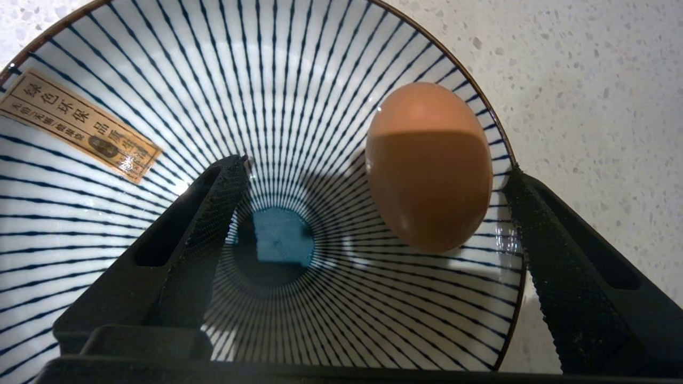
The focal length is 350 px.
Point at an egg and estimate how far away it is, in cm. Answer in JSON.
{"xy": [428, 155], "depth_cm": 10.8}
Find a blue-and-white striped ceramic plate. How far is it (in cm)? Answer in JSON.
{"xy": [259, 79], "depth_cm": 12.4}
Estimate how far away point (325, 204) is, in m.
0.137
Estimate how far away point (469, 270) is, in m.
0.136
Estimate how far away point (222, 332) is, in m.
0.128
